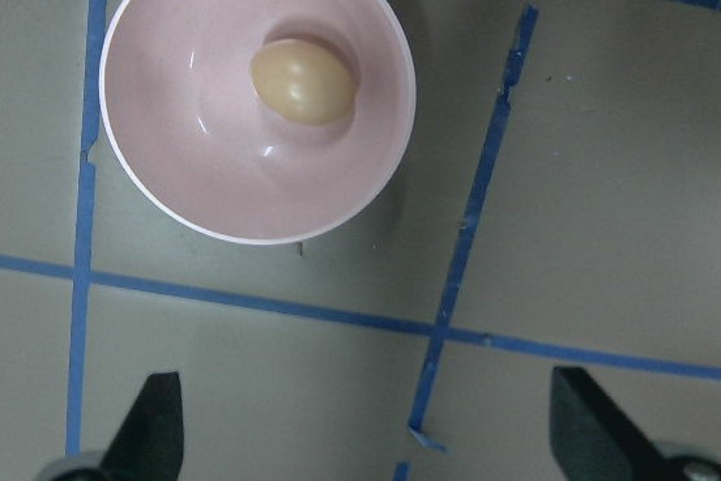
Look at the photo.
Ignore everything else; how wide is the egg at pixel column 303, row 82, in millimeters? Around 57mm, I'd say.
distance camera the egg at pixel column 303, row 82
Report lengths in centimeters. About 31.5cm from the camera.
